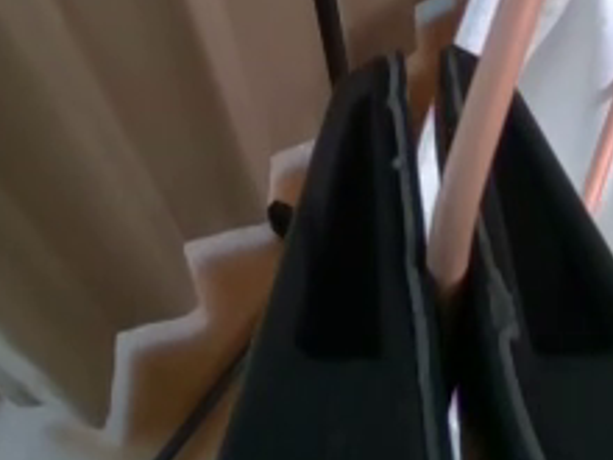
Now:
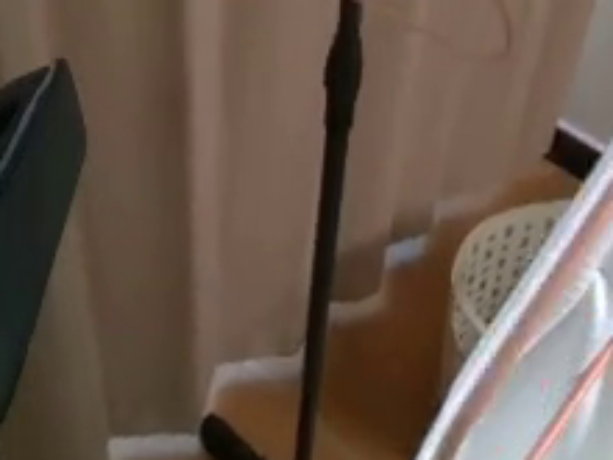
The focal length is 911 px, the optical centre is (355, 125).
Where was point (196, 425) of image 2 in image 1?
[263, 214]
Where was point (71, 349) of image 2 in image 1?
[107, 166]
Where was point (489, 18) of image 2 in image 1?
out of view
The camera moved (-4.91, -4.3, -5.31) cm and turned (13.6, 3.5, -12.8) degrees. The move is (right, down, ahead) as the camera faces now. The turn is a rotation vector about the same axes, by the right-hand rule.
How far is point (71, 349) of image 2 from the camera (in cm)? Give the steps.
Same point in image 1: (107, 166)
Lens distortion: small
With the camera's turn undone = (107, 166) rotated by (-13.6, -3.5, 12.8) degrees = (9, 324)
Shift in x = 9 - 71 = -62 px
Pixels from centre = 9 - 355 = -346 px
Depth = (focal length * move right - pixels from centre * move ahead) / shift = (911 * (-4.91) - (-346) * (-5.31)) / (-62) = (-4473.01 - 1837.26) / (-62) = -6310.27 / (-62) = 101.8 cm
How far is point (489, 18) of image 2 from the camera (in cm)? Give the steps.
Same point in image 1: out of view, so can't triangulate
Depth ~ 133.3 cm
